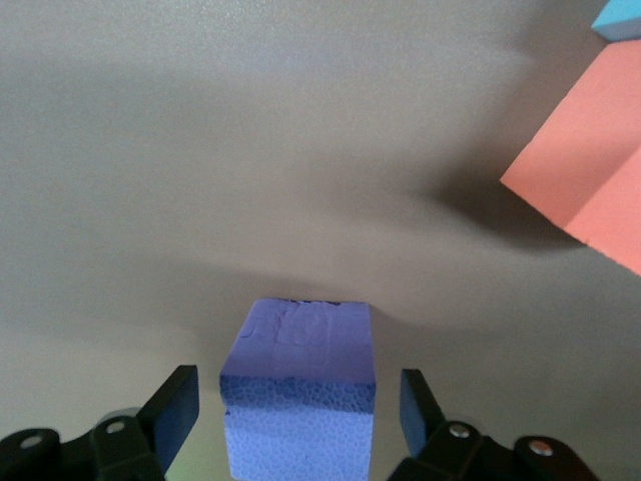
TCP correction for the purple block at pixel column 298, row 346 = Left 0.0 centimetres, then up 1.9 centimetres
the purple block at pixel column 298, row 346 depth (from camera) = 16.4 centimetres
